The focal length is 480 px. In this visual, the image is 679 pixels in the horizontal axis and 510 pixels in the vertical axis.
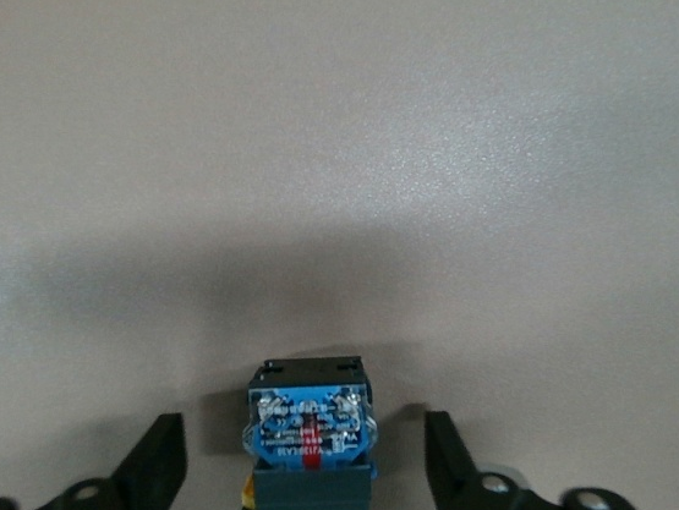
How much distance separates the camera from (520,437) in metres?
0.155

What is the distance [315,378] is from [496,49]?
0.115 meters

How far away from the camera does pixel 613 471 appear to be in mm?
156

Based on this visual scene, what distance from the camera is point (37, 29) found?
0.485ft

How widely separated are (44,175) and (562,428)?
0.188 m

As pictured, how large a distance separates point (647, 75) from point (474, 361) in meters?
0.105

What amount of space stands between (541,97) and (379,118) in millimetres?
51

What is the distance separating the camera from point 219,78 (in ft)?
0.487

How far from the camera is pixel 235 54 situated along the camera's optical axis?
148 millimetres

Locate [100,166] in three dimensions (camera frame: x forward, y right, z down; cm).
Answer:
(15.1, -7.7, -2.8)

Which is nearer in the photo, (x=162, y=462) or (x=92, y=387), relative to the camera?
(x=162, y=462)

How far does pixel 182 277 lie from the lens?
15.3 cm

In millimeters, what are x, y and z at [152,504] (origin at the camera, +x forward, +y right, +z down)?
(125, -50, 67)

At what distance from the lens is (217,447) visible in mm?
157

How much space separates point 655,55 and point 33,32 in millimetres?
196

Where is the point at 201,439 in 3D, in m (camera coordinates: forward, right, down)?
(0.157, -0.046, 0.062)

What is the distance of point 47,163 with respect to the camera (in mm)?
150

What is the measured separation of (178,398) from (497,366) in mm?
105

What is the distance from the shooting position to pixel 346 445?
12.8 centimetres

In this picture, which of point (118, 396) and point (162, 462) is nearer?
point (162, 462)
